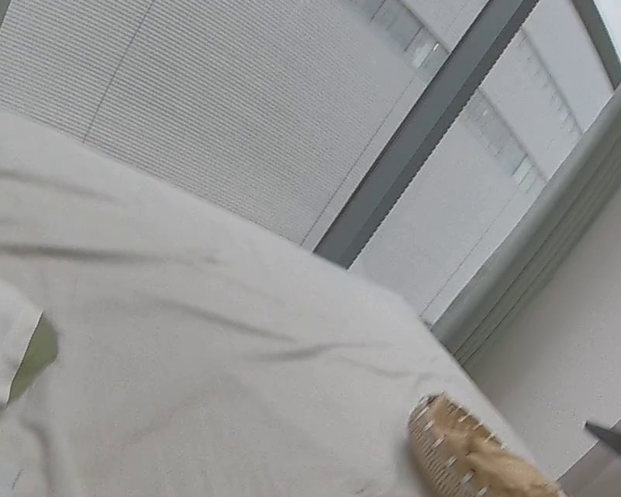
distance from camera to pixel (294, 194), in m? That's 1.516 meters.
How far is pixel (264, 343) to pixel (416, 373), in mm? I'd say 520 millimeters.
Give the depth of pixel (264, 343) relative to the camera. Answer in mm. 638 millimeters or so.
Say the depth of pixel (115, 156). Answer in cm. It's 118.1 centimeters away.
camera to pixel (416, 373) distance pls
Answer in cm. Depth: 98.5 centimeters.
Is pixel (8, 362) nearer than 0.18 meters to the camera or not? No.
